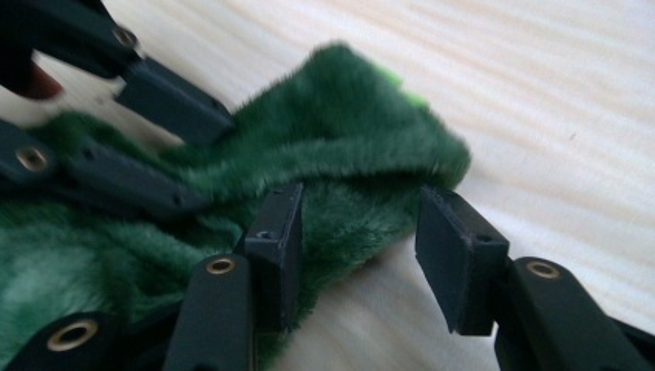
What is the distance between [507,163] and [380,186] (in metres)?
0.07

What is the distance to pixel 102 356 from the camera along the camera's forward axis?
4.9 centimetres

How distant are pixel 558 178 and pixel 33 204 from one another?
18.0cm

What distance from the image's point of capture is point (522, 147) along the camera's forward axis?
0.466 feet

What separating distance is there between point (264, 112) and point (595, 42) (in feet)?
0.54

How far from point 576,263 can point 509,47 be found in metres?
0.11

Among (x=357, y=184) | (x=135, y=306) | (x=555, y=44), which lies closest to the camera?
(x=135, y=306)

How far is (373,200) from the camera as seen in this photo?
11.1cm

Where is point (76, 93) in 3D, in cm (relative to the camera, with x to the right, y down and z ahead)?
(-13.3, -4.9, 17.6)

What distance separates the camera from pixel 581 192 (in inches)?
5.18

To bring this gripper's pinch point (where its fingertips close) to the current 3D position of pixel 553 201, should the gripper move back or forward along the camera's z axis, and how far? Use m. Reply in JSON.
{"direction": "forward", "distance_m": 0.019}

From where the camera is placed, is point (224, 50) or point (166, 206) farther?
point (224, 50)

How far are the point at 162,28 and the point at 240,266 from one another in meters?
0.18

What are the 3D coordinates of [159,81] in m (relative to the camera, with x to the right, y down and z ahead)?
(-0.060, -0.037, 0.119)

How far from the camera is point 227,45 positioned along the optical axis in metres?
0.18

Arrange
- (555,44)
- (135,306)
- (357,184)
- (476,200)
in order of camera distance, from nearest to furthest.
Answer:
1. (135,306)
2. (357,184)
3. (476,200)
4. (555,44)

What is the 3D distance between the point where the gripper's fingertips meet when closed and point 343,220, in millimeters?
7

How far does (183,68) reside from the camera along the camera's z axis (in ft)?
0.58

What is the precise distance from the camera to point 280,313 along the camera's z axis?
70mm

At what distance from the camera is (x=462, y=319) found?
7.3cm

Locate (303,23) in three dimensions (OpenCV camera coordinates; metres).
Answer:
(-0.013, -0.089, 0.184)

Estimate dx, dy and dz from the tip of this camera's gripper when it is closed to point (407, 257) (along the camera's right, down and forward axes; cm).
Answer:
(2.0, 1.9, 0.8)

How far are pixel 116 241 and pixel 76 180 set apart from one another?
0.074 feet

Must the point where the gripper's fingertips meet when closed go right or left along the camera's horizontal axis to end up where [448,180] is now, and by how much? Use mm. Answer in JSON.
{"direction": "right", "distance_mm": 30}

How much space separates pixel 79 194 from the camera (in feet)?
0.31

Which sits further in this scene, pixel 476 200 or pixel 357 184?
pixel 476 200

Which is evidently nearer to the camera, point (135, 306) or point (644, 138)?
point (135, 306)
